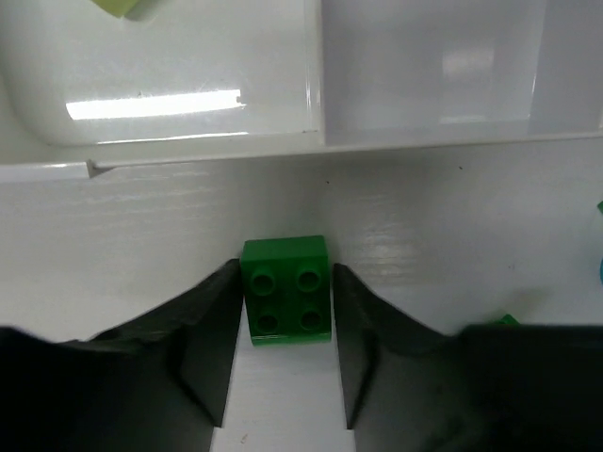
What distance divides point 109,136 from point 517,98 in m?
0.148

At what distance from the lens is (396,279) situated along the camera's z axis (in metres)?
0.158

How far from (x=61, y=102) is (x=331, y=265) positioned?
115mm

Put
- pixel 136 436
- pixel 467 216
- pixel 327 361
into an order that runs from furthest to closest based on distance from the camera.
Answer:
pixel 327 361, pixel 467 216, pixel 136 436

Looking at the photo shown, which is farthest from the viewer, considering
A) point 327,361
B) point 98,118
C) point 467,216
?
point 327,361

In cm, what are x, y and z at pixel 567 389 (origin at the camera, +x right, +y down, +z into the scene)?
(2.2, 1.3, 3.0)

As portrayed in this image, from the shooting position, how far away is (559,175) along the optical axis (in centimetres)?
14.5

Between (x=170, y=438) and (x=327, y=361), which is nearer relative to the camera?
(x=170, y=438)

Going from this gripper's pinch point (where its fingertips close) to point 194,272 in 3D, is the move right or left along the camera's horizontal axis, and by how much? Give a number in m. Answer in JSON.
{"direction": "left", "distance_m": 0.038}

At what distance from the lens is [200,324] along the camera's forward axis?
0.085 metres

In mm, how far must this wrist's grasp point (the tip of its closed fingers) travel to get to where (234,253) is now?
23

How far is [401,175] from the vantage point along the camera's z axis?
0.469 feet

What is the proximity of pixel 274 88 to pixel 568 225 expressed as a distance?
0.132 m

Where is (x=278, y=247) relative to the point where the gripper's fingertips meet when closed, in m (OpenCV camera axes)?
(-0.003, -0.010, -0.009)

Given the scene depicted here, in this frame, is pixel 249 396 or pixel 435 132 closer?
pixel 435 132

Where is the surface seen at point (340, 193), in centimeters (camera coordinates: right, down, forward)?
(1.5, -1.4, 14.4)

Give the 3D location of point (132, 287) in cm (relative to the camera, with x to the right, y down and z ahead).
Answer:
(-7.1, 2.4, 15.5)

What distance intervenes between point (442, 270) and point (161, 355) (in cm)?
12.7

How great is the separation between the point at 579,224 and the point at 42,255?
0.222 meters

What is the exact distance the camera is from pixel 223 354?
0.111 metres

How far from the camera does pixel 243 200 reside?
14.4cm

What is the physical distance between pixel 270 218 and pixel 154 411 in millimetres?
92

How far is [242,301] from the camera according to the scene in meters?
0.141

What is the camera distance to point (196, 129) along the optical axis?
13.2 centimetres

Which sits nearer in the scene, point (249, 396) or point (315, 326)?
point (315, 326)

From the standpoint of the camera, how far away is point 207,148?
0.437 feet

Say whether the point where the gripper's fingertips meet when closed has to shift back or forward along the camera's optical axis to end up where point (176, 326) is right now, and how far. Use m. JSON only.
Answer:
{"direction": "back", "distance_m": 0.069}
